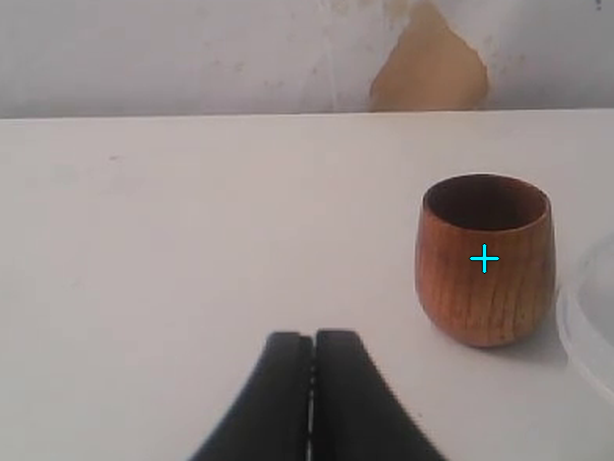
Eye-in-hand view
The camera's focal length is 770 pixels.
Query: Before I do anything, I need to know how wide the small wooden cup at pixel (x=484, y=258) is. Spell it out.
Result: Seven centimetres
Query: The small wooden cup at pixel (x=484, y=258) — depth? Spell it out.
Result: Thirty-eight centimetres
